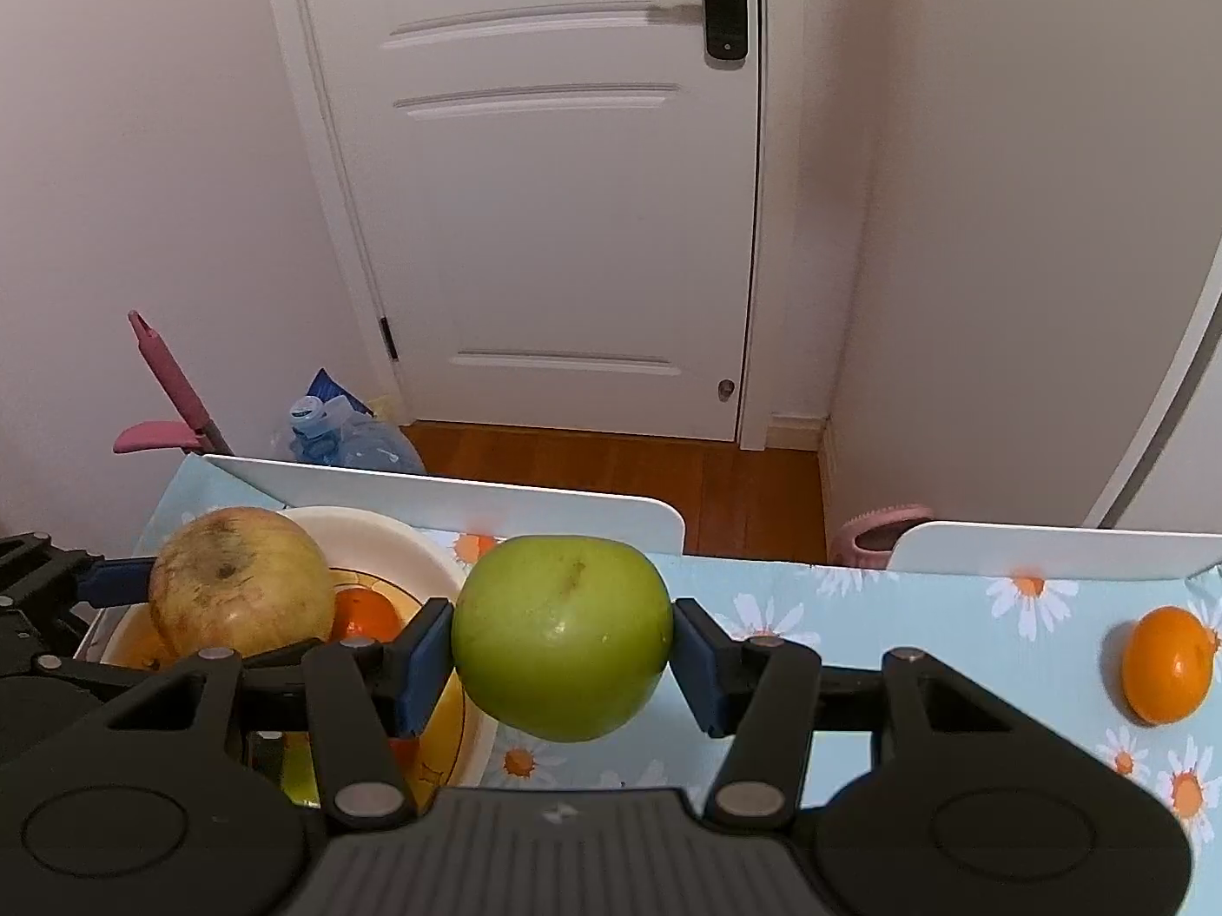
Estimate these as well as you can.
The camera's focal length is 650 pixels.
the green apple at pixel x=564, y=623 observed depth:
12 centimeters.
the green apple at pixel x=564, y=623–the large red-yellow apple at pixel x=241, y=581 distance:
14 centimeters.
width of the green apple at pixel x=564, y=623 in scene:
4 centimeters.
